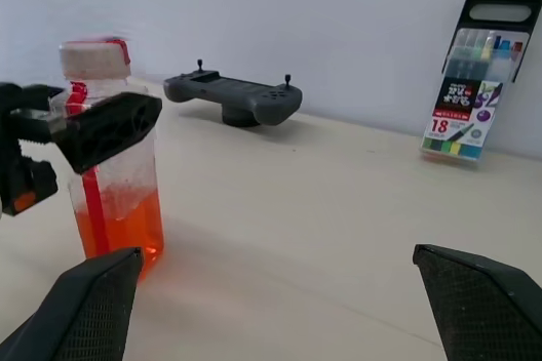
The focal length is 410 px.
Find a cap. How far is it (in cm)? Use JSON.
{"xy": [99, 57], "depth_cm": 21.2}
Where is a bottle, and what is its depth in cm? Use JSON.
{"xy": [115, 200], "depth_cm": 25.0}
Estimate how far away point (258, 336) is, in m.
0.249
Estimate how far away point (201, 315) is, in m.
0.264
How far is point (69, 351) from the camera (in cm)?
6.3
